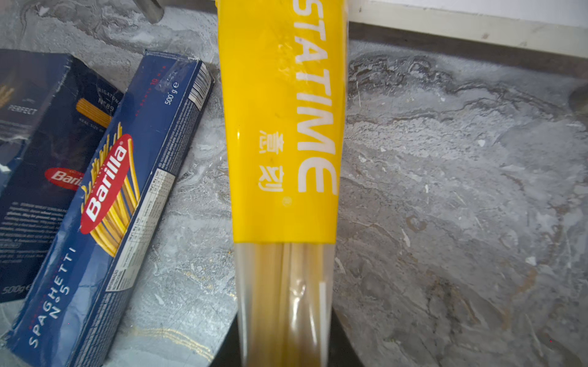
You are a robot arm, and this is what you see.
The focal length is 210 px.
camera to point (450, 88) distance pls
roughly 19.4 cm
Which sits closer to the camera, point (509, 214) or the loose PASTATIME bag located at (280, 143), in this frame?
the loose PASTATIME bag located at (280, 143)
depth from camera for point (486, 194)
roughly 17.0 cm
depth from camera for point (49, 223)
roughly 16.0 cm
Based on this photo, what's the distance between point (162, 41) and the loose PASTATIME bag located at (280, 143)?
roughly 29.4 cm
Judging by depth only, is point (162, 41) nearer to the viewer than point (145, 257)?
no
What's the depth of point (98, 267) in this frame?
roughly 14.9 cm
